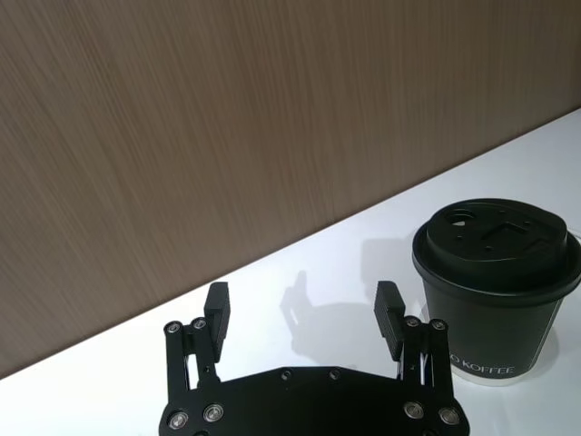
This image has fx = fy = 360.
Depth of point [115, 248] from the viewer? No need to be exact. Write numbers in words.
Thirty-four centimetres.
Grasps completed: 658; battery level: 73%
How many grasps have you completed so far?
I have completed 658 grasps so far.
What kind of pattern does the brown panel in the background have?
Fine wood grain lines
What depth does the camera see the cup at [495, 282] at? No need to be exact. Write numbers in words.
Eighteen centimetres.
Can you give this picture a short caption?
Black gripper beside a takeaway coffee cup
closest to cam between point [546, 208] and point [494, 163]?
Point [546, 208].
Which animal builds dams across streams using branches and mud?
Beavers build dams across streams using branches and mud.
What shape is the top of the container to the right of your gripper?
Round
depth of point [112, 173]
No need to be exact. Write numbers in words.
Thirty-two centimetres.
